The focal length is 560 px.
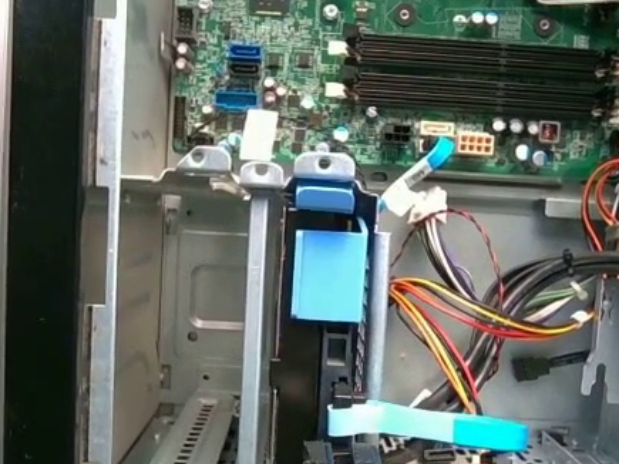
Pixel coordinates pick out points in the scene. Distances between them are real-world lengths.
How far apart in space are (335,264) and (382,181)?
158 millimetres

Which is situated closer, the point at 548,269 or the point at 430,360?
the point at 548,269

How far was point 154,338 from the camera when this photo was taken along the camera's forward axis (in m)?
0.300

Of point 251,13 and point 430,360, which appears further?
point 430,360

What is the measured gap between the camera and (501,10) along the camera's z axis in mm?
299

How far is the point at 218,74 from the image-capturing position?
0.296 meters

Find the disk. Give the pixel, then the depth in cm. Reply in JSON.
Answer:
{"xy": [326, 276], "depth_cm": 16.2}

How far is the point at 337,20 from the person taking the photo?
29.8 cm

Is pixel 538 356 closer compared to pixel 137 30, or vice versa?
pixel 137 30

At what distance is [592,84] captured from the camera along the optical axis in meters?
0.297

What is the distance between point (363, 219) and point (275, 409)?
0.205ft

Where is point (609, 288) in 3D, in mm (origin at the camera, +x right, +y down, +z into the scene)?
(142, 27, 263)

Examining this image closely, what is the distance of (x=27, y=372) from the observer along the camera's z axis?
14.5 centimetres

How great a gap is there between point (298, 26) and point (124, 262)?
0.499ft

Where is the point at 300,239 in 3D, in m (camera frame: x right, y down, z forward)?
(-0.002, 0.002, 0.161)

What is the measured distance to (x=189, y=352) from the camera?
0.316 meters

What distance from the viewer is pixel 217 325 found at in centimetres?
31.7

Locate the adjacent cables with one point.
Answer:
[481, 316]

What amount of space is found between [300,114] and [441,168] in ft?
0.268
